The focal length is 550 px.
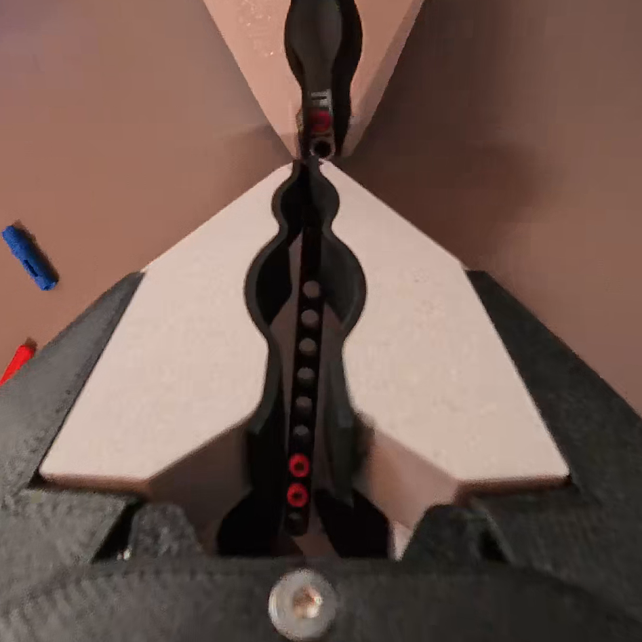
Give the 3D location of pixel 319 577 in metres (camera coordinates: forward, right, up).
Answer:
(0.057, 0.000, -0.023)

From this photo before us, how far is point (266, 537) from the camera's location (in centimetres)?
17.2

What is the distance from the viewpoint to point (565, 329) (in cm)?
16.6

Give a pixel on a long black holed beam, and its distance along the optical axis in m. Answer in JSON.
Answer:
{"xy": [307, 364], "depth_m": 0.159}

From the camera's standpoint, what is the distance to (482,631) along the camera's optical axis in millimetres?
54

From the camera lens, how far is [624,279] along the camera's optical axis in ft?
0.539

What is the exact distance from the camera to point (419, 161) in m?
0.166

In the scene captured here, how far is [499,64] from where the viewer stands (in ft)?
0.534

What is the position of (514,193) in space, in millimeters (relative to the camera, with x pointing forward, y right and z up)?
(165, 60, 42)

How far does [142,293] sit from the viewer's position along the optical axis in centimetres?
9.0

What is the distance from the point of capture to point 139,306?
0.088 metres
